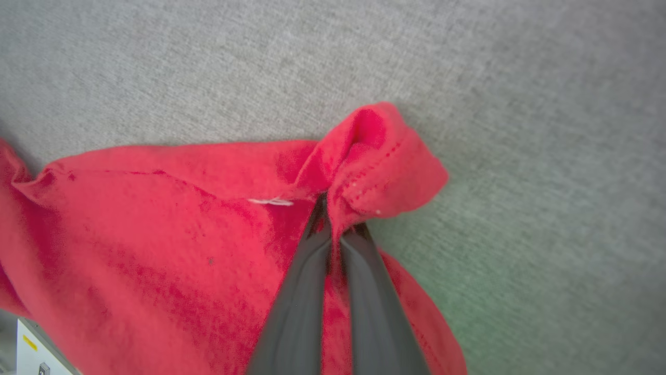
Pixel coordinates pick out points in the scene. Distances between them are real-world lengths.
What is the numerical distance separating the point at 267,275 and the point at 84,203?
113 mm

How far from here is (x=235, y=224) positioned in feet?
0.364

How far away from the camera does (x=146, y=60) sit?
113mm

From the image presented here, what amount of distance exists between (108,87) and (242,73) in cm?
7.5

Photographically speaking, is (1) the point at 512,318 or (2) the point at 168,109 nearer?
(1) the point at 512,318

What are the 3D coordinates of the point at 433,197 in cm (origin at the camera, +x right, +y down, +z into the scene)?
(3.6, 0.5, 9.0)

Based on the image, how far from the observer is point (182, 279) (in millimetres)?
120

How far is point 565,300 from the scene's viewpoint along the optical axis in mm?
85

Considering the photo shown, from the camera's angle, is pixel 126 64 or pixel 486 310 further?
pixel 126 64

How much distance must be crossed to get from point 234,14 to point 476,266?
5.29 inches

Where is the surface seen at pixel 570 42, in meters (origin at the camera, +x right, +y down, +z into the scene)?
(0.077, -0.046, 0.078)

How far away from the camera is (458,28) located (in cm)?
8.4

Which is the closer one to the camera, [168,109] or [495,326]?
[495,326]

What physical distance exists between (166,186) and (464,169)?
127 millimetres

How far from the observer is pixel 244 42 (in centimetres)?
10.1

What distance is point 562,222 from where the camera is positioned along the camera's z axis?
83mm

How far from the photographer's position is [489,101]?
8.4 centimetres

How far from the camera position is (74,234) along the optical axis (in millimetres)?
137

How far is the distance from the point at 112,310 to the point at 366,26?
17.4 centimetres

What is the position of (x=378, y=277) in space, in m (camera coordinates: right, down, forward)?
(0.012, 0.024, 0.065)

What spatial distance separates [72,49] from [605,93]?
23.0 cm
